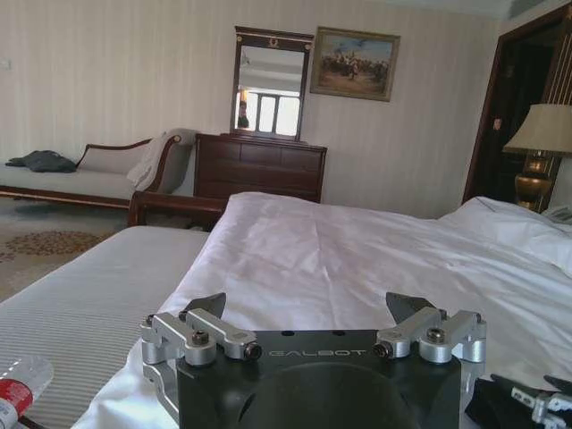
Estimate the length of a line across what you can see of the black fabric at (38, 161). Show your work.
Real size ≈ 54.9 cm
Edges: (9, 161), (71, 161)
Size in the image = 71 - 9 = 62 px
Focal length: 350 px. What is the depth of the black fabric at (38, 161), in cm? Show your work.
Depth = focal length · real size / size in the image = 350 · 54.9 / 62 = 309.9 cm
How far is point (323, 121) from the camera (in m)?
3.53
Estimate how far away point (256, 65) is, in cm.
335.8
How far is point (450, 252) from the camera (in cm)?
106.5
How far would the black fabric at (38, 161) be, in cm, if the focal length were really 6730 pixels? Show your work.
Depth = focal length · real size / size in the image = 6730 · 54.9 / 62 = 5959.3 cm
